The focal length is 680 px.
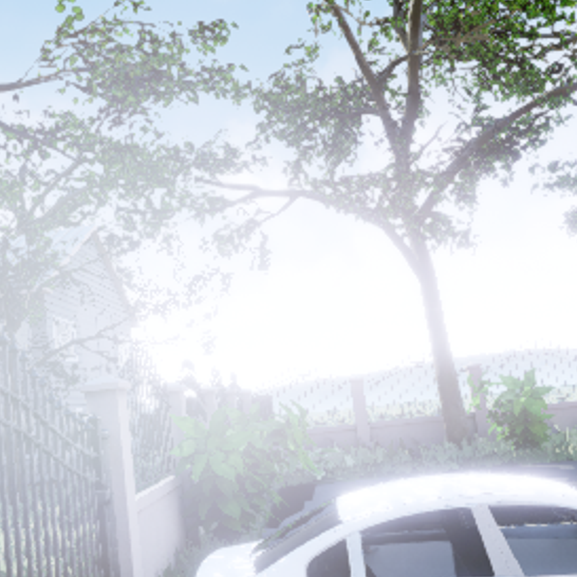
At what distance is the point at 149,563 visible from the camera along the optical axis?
24.9 feet

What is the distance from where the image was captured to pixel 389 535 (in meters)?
5.57

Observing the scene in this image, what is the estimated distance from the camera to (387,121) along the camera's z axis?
1972cm

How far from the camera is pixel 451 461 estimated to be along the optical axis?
17130 millimetres

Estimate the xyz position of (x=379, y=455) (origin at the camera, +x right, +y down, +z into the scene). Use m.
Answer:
(2.35, 4.59, 18.56)

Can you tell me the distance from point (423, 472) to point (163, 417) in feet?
31.2

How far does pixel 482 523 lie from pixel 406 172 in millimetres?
15172

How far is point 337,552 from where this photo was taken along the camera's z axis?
4782 millimetres

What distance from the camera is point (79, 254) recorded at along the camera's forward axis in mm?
24353

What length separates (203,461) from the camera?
30.0 feet

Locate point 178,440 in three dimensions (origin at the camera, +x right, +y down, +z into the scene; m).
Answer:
(-1.71, 2.33, 10.00)

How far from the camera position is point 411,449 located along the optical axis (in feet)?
63.8

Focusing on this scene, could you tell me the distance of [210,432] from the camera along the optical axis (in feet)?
30.8

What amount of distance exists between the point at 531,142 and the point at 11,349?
2062 cm

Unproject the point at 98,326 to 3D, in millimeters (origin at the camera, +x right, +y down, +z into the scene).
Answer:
(-7471, 1531, 25429)

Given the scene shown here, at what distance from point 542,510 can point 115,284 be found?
2122 centimetres
